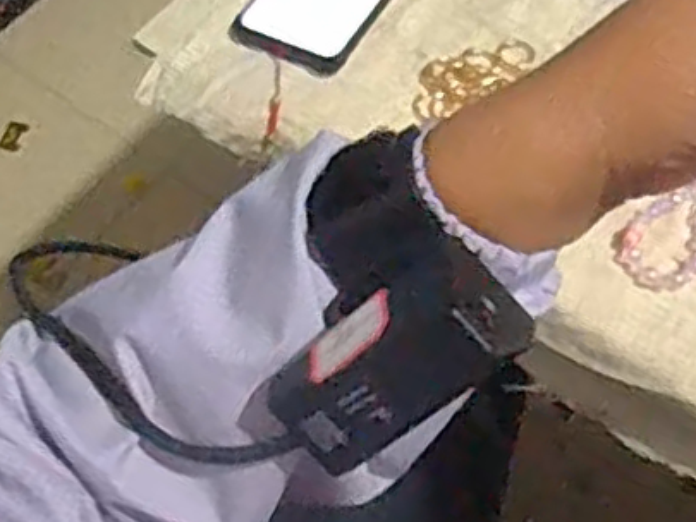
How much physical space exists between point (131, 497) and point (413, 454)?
9.4 cm

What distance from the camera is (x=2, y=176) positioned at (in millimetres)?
1215

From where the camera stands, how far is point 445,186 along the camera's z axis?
10.43 inches

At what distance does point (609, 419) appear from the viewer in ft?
1.757

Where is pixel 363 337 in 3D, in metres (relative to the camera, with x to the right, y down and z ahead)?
(0.004, 0.019, 0.249)

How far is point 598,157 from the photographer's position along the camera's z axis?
0.249m

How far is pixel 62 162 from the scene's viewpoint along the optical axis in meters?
1.247

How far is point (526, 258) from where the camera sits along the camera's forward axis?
27.5 cm

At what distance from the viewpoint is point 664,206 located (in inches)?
20.43

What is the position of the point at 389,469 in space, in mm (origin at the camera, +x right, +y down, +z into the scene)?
(14, 70, 334)

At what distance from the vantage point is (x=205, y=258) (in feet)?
0.979

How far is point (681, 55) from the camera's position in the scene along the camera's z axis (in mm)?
235

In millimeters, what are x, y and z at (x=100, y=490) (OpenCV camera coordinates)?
(-72, 67, 295)
